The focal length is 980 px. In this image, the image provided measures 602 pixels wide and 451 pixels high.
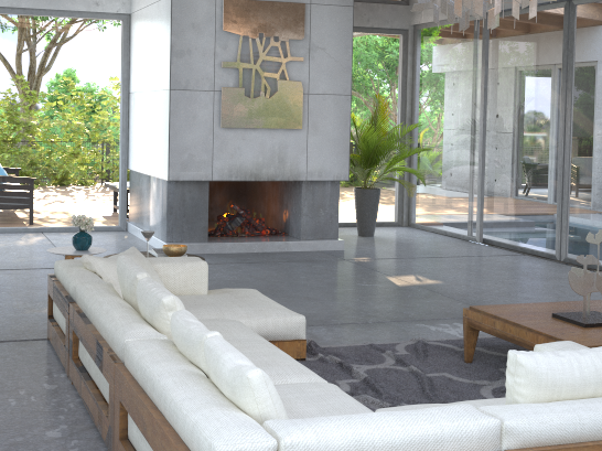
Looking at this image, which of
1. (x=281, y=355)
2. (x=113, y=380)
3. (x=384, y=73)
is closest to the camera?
(x=113, y=380)

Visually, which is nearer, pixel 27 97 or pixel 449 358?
pixel 449 358

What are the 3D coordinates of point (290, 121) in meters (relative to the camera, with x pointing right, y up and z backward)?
(-0.11, 1.11, -10.44)

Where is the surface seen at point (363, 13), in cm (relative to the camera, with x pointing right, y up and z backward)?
(83, 282, -1290)

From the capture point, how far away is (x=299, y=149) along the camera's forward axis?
34.6 feet

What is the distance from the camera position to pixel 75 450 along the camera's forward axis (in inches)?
167

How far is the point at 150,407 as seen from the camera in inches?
137

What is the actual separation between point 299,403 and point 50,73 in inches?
337

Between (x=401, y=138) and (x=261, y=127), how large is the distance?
2610 millimetres

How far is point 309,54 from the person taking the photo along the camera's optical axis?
34.4 feet

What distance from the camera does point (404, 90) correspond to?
1326cm

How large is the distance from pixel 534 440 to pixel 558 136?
7.69m

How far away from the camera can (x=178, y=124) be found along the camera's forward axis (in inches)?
395

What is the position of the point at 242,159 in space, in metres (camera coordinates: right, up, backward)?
(-0.63, 0.70, -10.33)

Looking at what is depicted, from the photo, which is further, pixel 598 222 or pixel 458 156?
pixel 458 156

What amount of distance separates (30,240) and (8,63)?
86.3 inches

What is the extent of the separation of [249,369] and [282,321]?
270 centimetres

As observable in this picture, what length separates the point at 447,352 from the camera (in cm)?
621

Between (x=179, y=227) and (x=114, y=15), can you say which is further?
(x=114, y=15)

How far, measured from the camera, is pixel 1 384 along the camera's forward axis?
17.1 ft

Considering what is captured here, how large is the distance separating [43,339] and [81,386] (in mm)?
1439

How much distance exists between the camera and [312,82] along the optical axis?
10518 millimetres

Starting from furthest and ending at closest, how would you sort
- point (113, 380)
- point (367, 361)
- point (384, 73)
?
point (384, 73) > point (367, 361) > point (113, 380)
